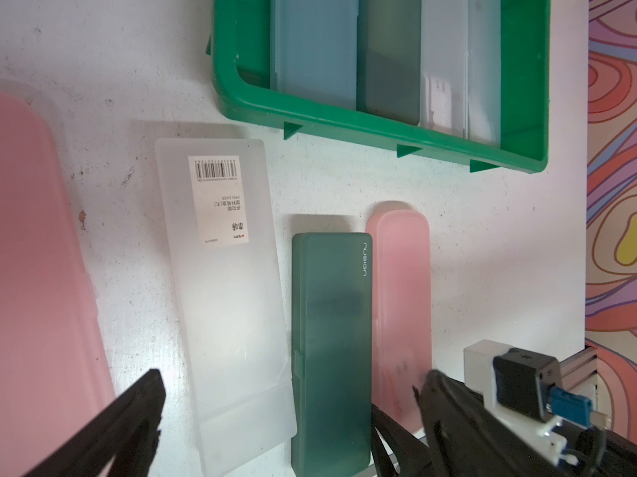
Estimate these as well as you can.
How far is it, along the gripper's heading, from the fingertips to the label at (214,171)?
107 mm forward.

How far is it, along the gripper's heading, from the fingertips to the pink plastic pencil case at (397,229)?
173 mm forward.

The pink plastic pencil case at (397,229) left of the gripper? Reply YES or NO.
NO

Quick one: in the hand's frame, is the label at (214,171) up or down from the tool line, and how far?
The gripper should go 45 mm up.

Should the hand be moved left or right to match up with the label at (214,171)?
Left, that's it.

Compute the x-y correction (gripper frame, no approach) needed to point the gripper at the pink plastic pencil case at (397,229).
It's 104 mm right and 26 mm down.

